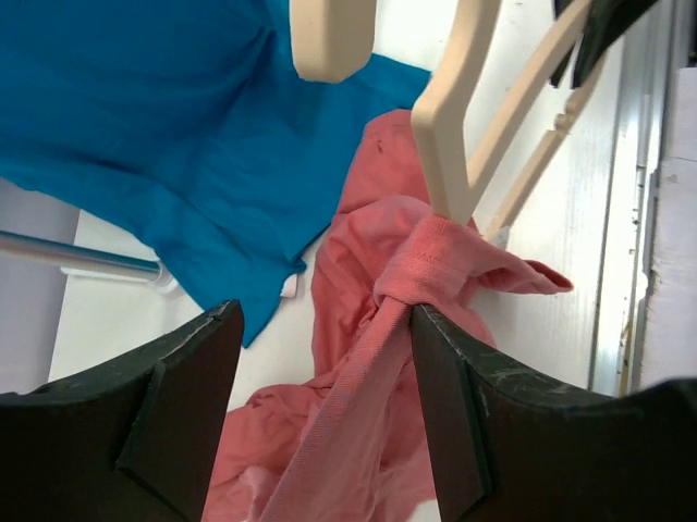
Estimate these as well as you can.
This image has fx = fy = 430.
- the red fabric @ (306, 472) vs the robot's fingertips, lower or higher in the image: lower
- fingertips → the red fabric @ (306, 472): 2.0 in
